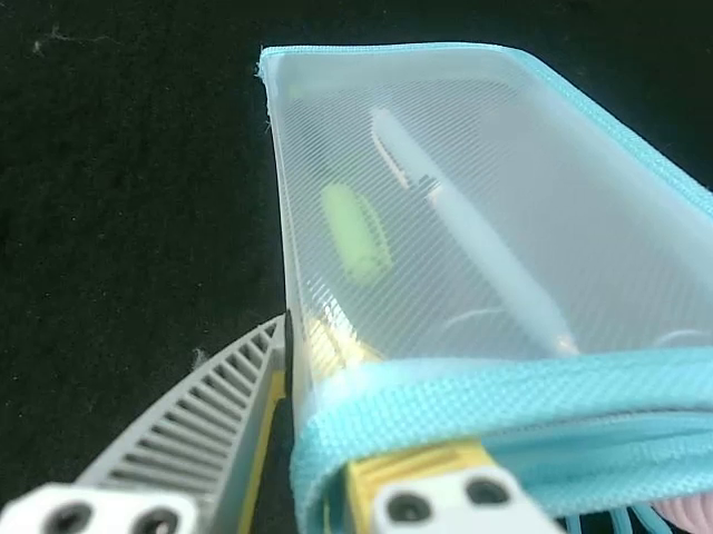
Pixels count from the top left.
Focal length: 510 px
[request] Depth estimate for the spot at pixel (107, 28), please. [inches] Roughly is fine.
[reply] 10 inches
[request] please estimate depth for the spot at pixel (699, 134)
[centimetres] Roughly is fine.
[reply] 27 centimetres
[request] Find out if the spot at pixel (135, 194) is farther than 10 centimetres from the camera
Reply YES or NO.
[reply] YES
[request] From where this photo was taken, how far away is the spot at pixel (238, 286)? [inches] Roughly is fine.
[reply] 9 inches
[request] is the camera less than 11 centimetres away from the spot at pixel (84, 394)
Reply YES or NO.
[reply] NO
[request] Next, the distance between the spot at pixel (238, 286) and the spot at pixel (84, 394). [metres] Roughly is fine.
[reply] 0.08 metres
